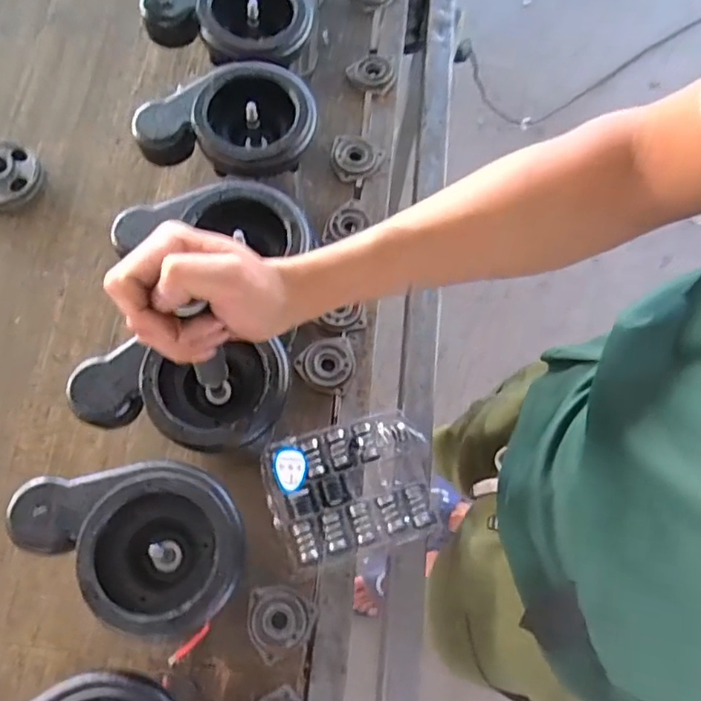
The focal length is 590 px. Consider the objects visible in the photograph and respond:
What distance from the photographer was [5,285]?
0.684 metres

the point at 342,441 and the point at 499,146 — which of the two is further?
the point at 499,146

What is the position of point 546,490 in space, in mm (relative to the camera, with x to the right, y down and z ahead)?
(161, 115, 485)

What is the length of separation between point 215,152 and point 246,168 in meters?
0.032

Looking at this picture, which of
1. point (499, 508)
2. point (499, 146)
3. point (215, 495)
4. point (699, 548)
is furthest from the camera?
point (499, 146)

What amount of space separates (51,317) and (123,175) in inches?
8.56

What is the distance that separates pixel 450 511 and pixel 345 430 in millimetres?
831

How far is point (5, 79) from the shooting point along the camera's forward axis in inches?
31.81

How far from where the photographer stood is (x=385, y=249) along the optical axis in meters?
0.384

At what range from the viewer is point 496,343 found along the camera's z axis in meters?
1.519

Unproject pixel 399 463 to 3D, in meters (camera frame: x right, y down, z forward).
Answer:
(0.052, 0.121, 0.626)

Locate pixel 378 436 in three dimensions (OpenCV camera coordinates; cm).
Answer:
(3.0, 9.3, 62.9)

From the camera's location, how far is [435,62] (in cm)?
89.1

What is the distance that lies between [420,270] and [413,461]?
0.954 feet

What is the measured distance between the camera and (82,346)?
657 mm

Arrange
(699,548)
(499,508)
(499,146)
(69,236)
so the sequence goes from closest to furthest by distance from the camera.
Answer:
(699,548), (499,508), (69,236), (499,146)

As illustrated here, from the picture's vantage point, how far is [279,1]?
2.099ft

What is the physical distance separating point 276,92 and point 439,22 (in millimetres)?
421

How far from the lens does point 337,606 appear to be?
59.1 centimetres

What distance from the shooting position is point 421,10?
40.08 inches

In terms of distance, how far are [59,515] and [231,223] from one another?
0.301m

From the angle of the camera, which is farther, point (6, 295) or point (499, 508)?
point (6, 295)

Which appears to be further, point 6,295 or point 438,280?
point 6,295
